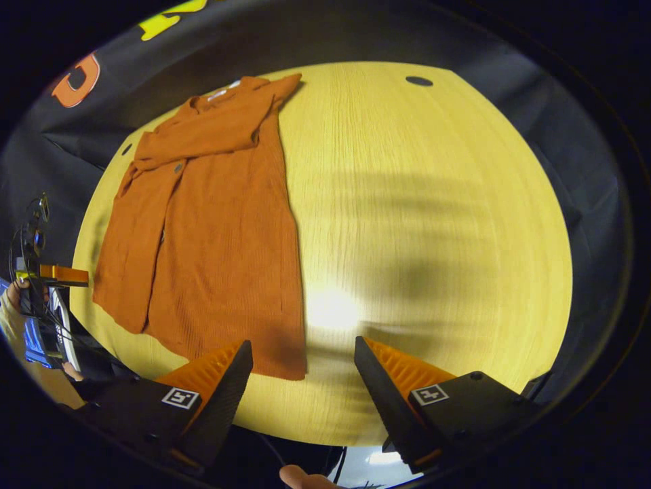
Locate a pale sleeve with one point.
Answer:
[11, 319]

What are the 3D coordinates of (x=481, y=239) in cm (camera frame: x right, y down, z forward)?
(16.0, -0.7, 18.2)

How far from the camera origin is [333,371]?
0.553ft

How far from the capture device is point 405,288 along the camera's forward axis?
0.606ft

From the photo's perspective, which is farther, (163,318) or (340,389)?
(163,318)

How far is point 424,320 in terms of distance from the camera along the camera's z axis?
0.560 ft

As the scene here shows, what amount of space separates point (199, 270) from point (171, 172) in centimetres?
22.0

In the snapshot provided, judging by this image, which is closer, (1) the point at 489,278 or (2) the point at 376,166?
(1) the point at 489,278

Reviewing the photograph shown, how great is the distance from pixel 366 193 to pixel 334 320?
0.15 metres

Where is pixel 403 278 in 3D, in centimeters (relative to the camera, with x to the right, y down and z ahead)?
(7.2, 3.4, 18.8)

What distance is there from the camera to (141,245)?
25.0cm

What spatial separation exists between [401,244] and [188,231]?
24.8cm

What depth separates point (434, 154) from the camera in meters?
0.22

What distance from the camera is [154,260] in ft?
0.75

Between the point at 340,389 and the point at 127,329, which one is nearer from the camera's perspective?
the point at 340,389

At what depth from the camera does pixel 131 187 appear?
330 millimetres

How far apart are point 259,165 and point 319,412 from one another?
12.83 inches

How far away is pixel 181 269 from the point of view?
0.22 m
